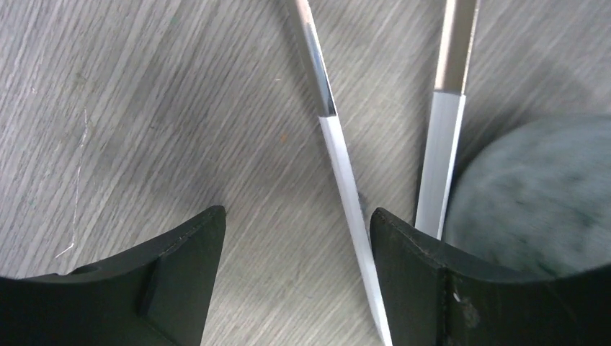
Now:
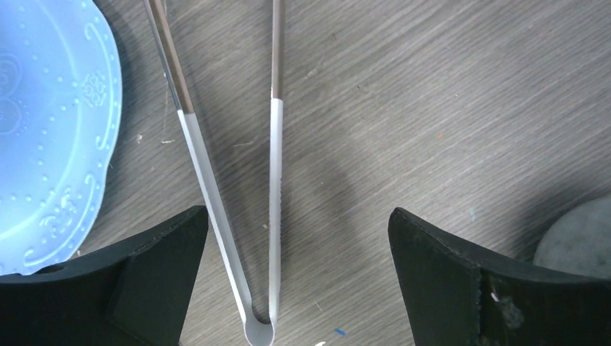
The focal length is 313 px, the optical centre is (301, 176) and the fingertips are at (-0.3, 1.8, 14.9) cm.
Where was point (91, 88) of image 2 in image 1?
out of view
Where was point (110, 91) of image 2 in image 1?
out of view
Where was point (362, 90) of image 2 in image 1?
[159, 128]
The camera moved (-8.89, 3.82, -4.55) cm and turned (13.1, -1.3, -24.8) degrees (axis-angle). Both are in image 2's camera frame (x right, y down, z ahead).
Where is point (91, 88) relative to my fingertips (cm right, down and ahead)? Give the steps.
Same point in image 1: out of view, so can't triangulate
Estimated depth ≈ 18.3 cm
Right of the camera ≈ -12.5 cm
Down from the camera ≈ -5.3 cm
From the fingertips = (right, down, depth) - fingertips = (-12.5, -5.3, 18.3) - (-0.3, 1.8, 14.9) = (-12.2, -7.1, 3.4) cm
Between the fingers? no
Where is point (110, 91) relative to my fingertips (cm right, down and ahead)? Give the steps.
Same point in image 1: out of view, so can't triangulate
Estimated depth ≈ 17.3 cm
Right of the camera ≈ -10.7 cm
Down from the camera ≈ -4.8 cm
From the fingertips = (right, down, depth) - fingertips = (-10.7, -4.8, 17.3) - (-0.3, 1.8, 14.9) = (-10.4, -6.6, 2.4) cm
Between the fingers? no
